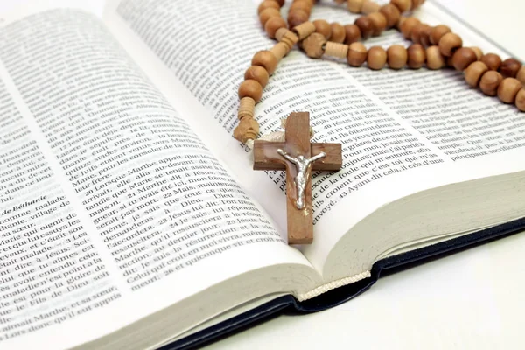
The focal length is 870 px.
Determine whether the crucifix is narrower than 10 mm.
no
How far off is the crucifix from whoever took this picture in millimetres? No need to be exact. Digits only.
291
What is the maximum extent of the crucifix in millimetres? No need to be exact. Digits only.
44
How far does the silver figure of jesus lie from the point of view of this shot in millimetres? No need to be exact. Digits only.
290
